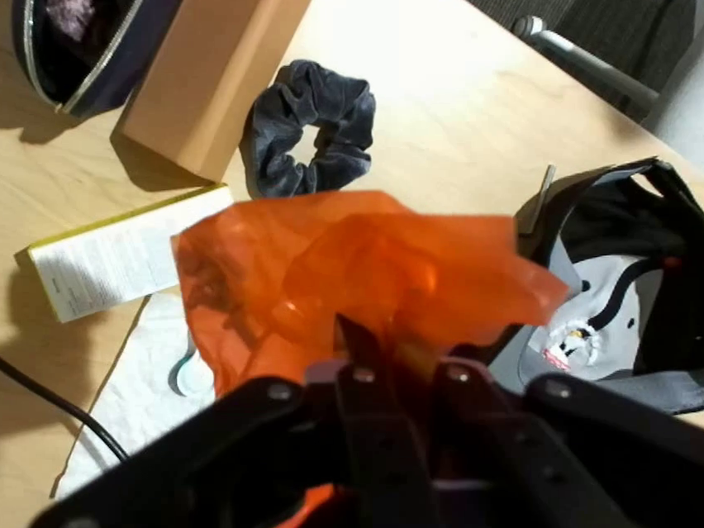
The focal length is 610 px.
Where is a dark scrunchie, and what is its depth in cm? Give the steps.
Pixel: (316, 97)
Edge pixels: (250, 125), (371, 136)
Span in the image = √((371 - 250)² + (136 - 125)²) = 121 px
Physical span ≈ 8.2 cm
Depth = focal length · physical span / span in the image = 610 · 8.2 / 121 = 41.3 cm
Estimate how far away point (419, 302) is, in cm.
15.1
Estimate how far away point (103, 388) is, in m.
0.434
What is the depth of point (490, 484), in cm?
9.9
